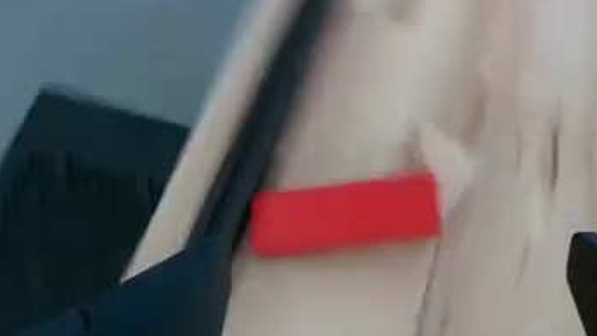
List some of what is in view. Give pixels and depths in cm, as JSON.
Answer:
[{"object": "red bar", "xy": [343, 213], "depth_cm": 26.0}]

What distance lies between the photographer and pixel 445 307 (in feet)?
0.889

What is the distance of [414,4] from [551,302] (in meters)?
0.193

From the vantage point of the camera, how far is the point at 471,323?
0.268 meters

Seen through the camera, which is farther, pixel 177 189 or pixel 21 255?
pixel 21 255

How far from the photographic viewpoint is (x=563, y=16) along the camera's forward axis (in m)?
0.342

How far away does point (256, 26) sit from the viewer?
32.8cm

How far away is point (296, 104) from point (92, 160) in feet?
1.172

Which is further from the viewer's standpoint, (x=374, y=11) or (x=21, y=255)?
(x=21, y=255)

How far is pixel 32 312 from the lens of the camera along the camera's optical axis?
1.780 ft

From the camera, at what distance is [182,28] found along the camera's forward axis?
137.4 cm

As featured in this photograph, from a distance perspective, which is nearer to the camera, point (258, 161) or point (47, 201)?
point (258, 161)

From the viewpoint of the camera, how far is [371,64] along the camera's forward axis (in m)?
0.327

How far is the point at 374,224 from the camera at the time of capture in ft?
0.830

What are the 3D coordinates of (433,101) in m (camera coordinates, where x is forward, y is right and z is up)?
(0.317, 0.078, 0.038)

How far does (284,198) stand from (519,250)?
125 millimetres

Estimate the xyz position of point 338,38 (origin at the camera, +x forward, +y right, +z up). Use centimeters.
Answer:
(33.4, 2.4, 7.7)

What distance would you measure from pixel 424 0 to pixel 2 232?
462mm
